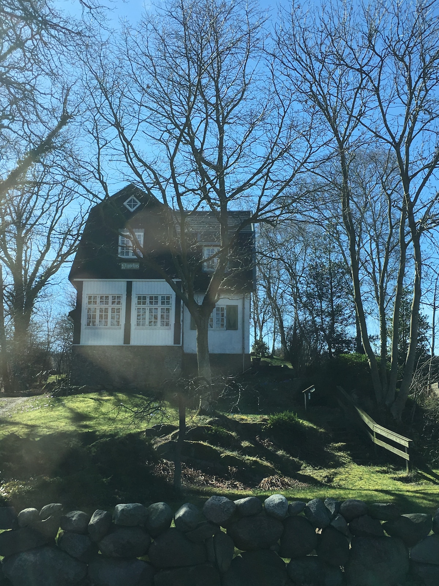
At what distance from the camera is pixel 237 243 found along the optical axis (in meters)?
24.2

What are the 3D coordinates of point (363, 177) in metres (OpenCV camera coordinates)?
(5.23, -4.18, 18.45)

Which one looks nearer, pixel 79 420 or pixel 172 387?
pixel 172 387

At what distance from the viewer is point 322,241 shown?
27.4 meters

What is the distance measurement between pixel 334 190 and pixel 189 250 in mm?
5269

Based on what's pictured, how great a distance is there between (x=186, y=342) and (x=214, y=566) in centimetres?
1937

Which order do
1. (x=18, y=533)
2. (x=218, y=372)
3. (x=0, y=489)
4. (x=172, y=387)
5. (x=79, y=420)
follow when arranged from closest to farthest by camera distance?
1. (x=18, y=533)
2. (x=0, y=489)
3. (x=172, y=387)
4. (x=79, y=420)
5. (x=218, y=372)

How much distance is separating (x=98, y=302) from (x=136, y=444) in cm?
1681

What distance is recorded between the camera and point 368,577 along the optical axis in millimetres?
5352

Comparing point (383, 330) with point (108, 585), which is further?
point (383, 330)

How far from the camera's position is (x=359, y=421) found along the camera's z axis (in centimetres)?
1664

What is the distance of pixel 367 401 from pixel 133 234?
10558 millimetres

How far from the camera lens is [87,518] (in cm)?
522

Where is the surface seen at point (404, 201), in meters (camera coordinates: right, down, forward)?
(5.72, -2.81, 15.75)

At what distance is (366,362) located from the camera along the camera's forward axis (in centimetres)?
1967

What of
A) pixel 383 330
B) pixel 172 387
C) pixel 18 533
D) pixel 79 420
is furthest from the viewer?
pixel 383 330

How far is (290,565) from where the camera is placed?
5324 millimetres

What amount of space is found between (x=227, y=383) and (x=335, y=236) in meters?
9.97

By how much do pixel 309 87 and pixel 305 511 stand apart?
13339 millimetres

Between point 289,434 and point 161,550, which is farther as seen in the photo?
point 289,434

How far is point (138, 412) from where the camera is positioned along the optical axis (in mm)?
7914

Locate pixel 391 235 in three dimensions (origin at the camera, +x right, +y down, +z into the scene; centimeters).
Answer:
(633, -210, 1870)

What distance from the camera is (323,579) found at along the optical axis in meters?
5.36
